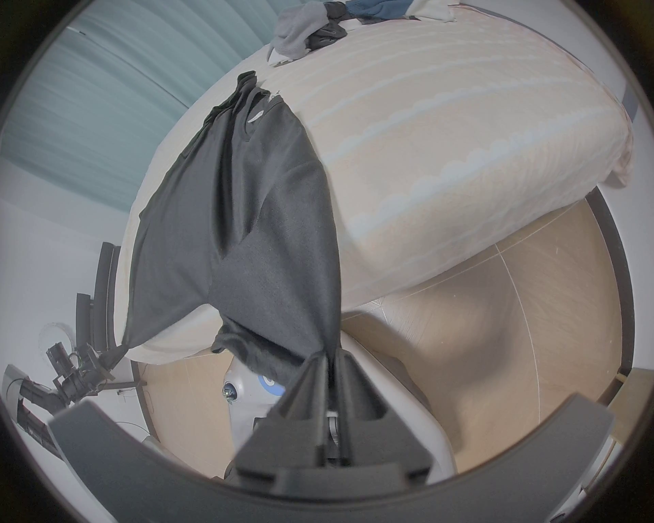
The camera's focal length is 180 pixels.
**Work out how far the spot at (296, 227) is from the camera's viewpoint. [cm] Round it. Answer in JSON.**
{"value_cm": 13}

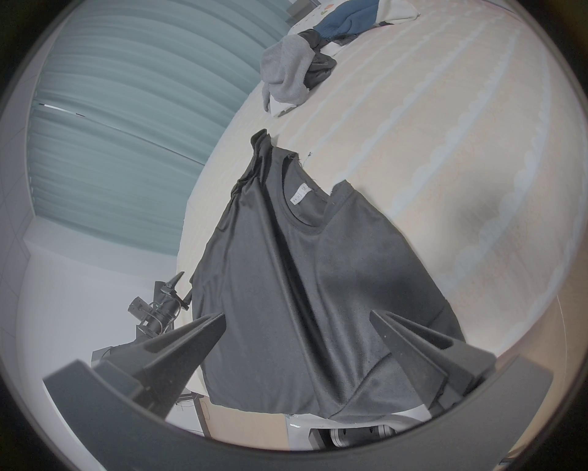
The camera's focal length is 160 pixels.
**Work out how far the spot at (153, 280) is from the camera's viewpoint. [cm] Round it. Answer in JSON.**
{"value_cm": 176}

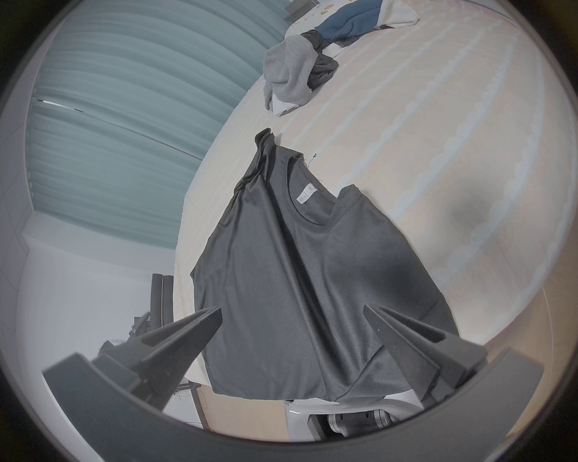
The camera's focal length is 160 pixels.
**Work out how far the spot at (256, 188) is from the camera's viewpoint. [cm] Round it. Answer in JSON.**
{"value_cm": 31}

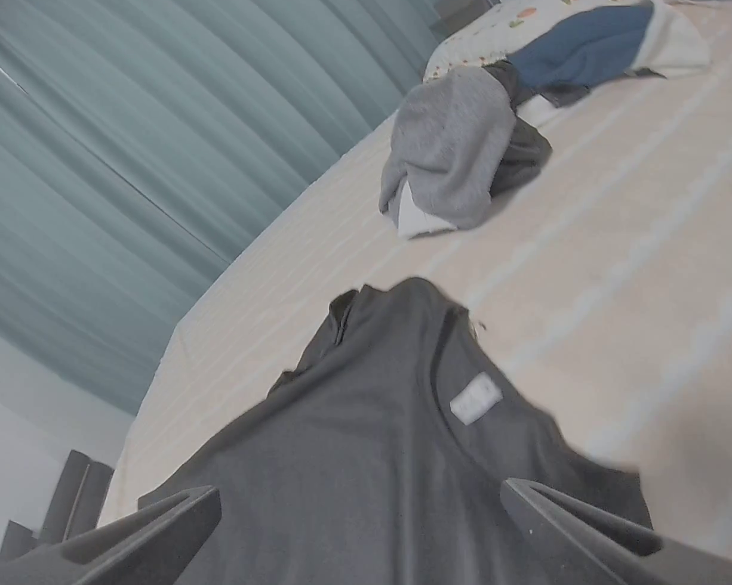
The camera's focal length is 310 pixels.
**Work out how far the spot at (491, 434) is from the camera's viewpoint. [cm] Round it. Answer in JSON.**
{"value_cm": 17}

